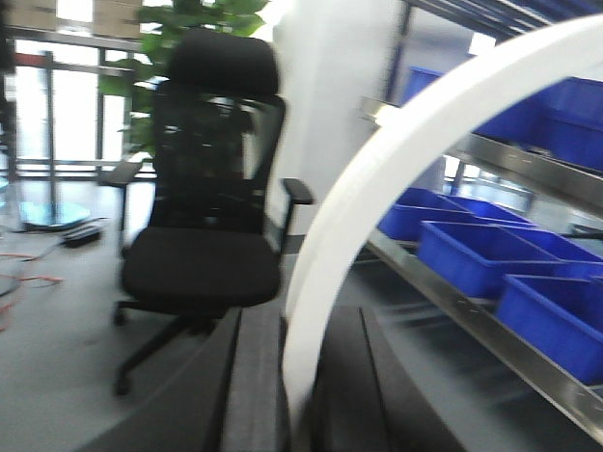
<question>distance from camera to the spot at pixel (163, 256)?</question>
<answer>1.51 meters</answer>
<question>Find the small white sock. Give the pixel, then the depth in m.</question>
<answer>I'd need a view that shows the small white sock, and this one doesn't.</answer>
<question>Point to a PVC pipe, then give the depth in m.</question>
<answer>(384, 167), 0.08 meters</answer>
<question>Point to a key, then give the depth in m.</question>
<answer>I'd need a view that shows the key, and this one doesn't.</answer>
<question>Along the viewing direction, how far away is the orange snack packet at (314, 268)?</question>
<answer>I can't find the orange snack packet in this picture.</answer>
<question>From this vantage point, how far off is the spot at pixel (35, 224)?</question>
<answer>2.27 meters</answer>
